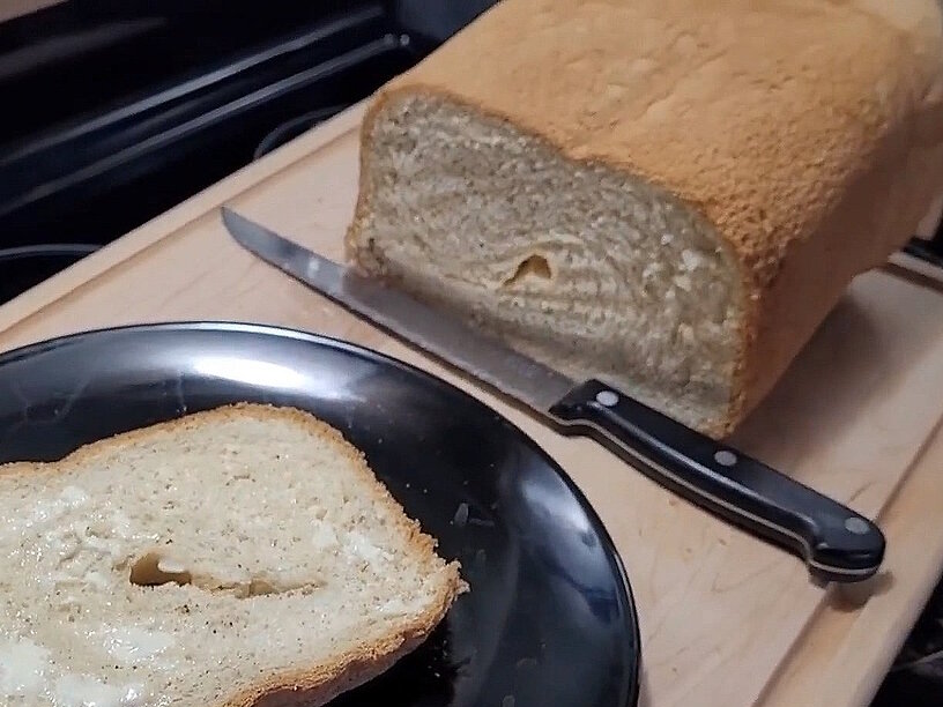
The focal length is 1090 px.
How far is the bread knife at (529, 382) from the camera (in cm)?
32.3
